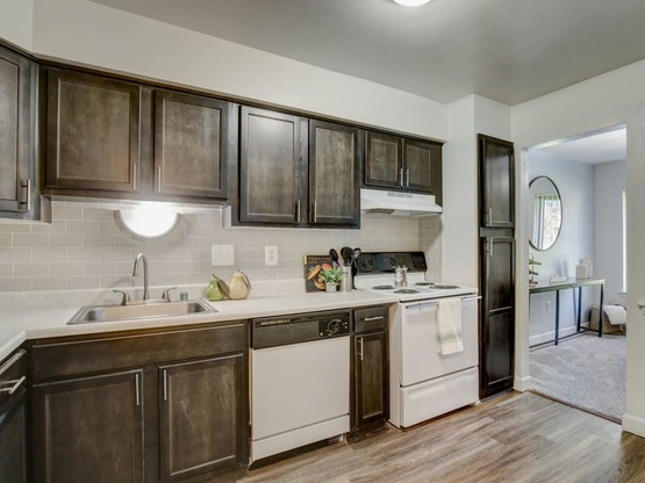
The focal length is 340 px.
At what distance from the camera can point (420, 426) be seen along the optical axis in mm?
2428

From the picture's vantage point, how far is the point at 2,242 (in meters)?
1.94

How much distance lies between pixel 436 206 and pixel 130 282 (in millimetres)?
2425

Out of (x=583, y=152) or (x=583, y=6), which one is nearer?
(x=583, y=6)

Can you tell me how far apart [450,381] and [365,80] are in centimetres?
242

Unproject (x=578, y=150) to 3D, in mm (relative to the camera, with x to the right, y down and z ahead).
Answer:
(3365, -1199, 4302)

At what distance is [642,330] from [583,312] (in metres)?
3.27

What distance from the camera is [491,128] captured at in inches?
116

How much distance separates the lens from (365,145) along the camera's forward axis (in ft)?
8.77

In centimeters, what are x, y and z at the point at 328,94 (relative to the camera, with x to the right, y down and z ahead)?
(5, -107, 246)

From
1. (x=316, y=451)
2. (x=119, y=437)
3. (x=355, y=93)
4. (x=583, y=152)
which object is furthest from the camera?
(x=583, y=152)

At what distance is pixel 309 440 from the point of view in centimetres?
210

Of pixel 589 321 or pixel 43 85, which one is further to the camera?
pixel 589 321

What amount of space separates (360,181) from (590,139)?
3.18 meters

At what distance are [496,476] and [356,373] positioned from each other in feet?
3.16

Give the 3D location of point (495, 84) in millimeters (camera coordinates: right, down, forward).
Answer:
(1391, -1262, 2653)

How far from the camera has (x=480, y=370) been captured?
110 inches

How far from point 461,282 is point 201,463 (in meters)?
2.32

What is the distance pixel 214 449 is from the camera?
184 cm

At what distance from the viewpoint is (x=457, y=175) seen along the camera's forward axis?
297 cm

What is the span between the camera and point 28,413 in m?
1.50

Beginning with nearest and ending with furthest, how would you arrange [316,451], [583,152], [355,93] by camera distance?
[316,451], [355,93], [583,152]

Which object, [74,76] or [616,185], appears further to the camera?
[616,185]
